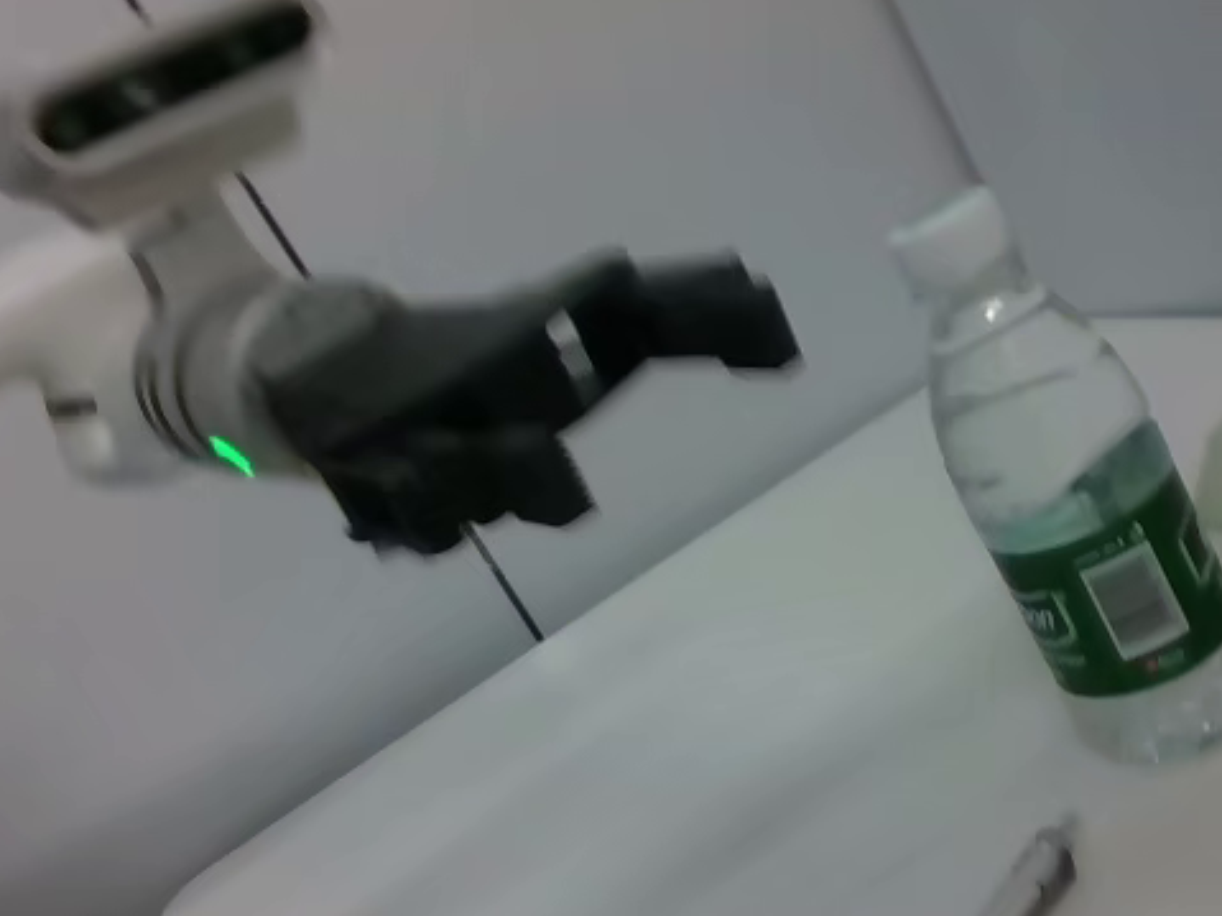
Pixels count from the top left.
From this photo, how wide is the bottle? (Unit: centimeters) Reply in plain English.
Measured across, the bottle comes to 5.9cm.
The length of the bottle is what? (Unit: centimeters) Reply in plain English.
Measured along its longest side, the bottle is about 17.4cm.
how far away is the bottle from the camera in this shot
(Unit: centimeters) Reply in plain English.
In this image, the depth of the bottle is roughly 43.1cm.
